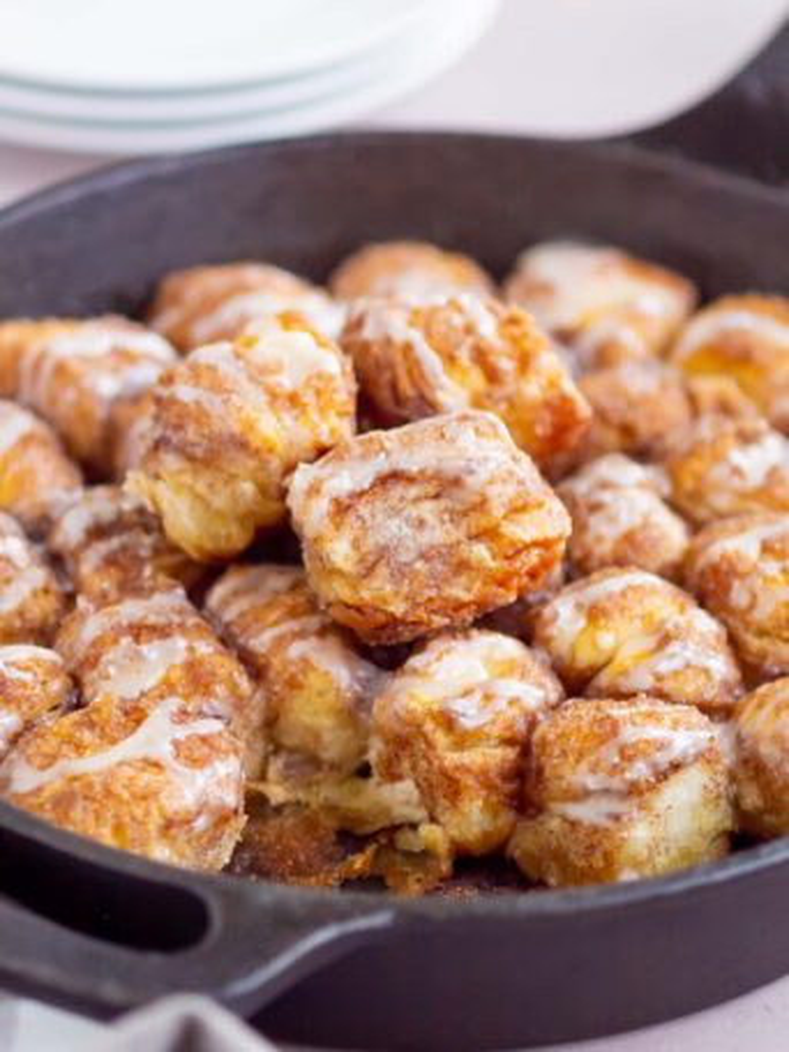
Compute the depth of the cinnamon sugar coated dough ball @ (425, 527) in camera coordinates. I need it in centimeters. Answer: Around 51.1 cm.
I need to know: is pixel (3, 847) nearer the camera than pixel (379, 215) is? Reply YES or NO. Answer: YES
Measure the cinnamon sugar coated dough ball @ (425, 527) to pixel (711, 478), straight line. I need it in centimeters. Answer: Around 8.3 cm, point to point.
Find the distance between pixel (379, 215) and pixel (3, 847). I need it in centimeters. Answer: I get 24.2 cm.
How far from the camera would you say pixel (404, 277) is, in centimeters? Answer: About 64.4 cm.
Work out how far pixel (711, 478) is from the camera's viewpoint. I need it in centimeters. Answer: 56.8 cm, roughly.
